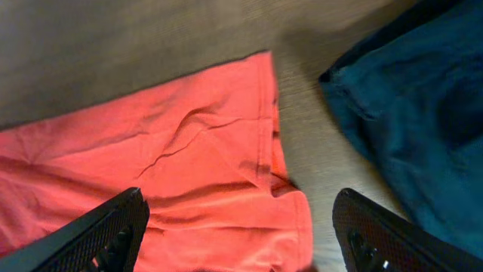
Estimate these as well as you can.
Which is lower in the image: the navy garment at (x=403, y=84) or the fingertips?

The fingertips are lower in the image.

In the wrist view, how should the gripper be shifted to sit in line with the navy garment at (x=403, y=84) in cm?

Move 11.9 centimetres to the right and 3.1 centimetres up.

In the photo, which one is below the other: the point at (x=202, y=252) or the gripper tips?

In the photo, the point at (x=202, y=252) is below the gripper tips.

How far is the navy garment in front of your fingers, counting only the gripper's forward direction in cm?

About 10.6 centimetres.

